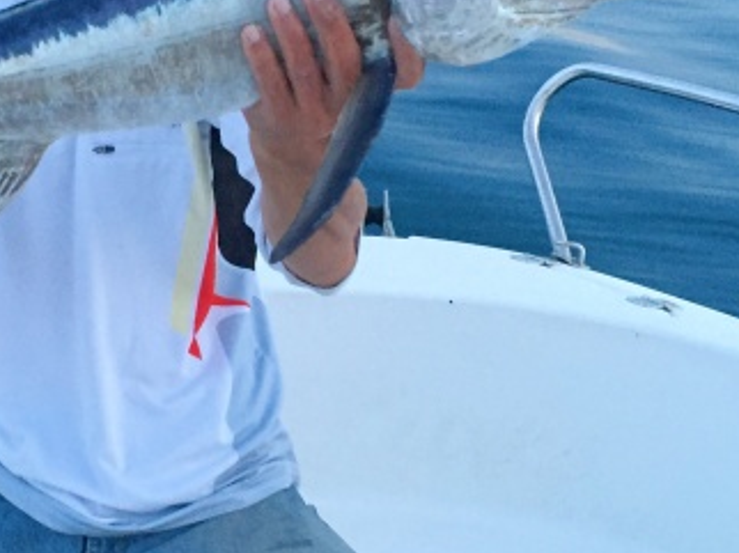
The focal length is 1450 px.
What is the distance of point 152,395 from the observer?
103 inches

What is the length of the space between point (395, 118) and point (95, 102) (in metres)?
6.13

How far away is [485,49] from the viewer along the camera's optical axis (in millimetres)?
2035

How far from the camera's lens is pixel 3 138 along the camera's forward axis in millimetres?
2186

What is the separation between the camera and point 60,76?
2.12 metres

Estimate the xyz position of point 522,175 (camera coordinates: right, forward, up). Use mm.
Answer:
(775, 7544, 518)

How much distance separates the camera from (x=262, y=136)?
2239 mm

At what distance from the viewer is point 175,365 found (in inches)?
104

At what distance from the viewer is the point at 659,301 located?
3932mm

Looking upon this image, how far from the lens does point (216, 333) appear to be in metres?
2.70

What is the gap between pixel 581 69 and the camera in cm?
411

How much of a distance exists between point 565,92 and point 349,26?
6.70 meters

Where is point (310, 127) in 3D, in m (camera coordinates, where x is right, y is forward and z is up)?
(-0.09, 2.15, 0.22)

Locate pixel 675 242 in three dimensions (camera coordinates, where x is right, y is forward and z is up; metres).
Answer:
(1.45, 7.10, 0.17)
